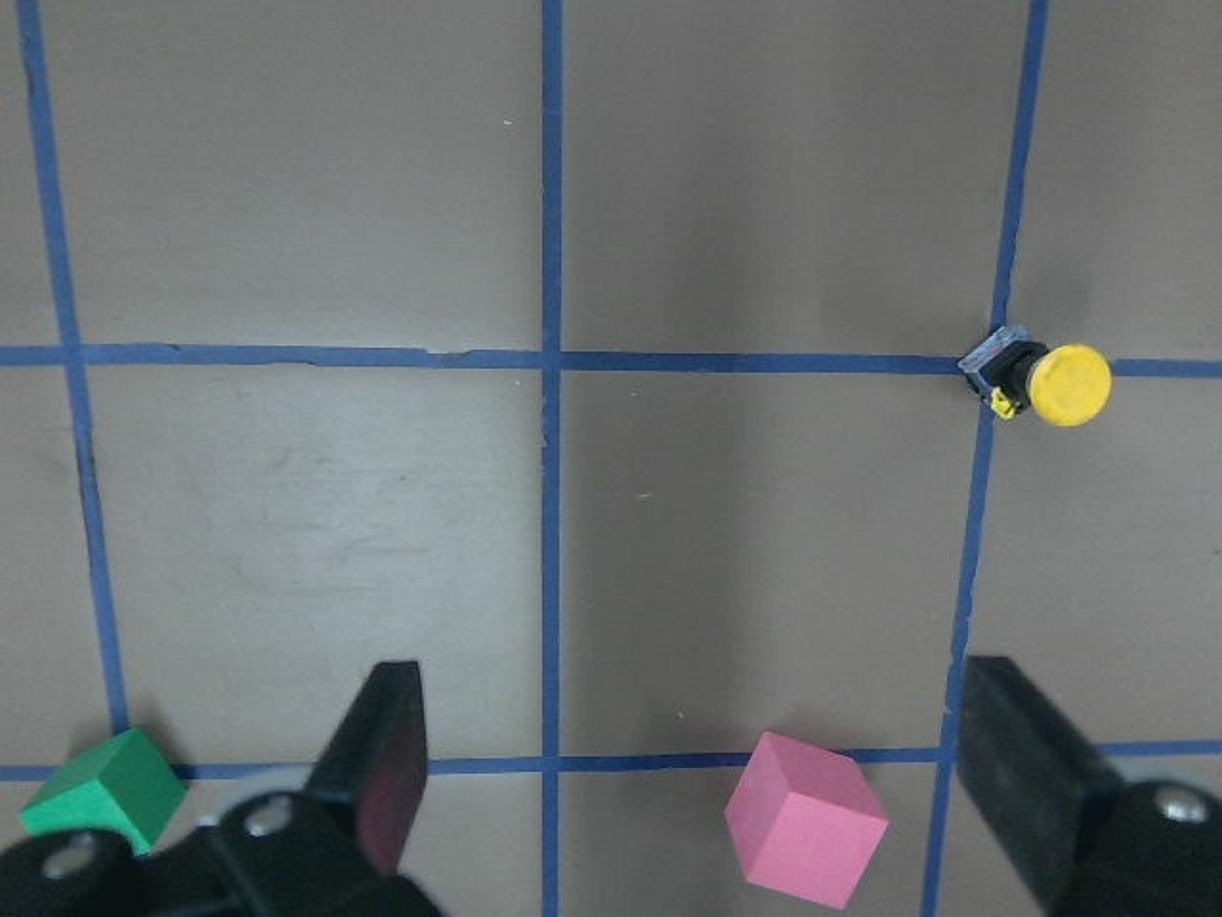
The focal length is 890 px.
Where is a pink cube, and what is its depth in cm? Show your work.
Pixel: (808, 841)
Opposite edges: (731, 797), (877, 846)
Size in the image = sqrt((877 - 731)^2 + (846 - 797)^2) = 154 px
True size: about 8.7 cm
Depth = focal length * true size / size in the image = 890 * 8.7 / 154 = 50.3 cm
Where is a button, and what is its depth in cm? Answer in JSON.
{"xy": [1043, 377], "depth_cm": 41.3}
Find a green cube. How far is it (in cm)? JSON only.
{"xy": [105, 793], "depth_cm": 46.0}
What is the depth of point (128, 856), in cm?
9.5
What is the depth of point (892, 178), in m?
0.459
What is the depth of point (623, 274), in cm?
46.1
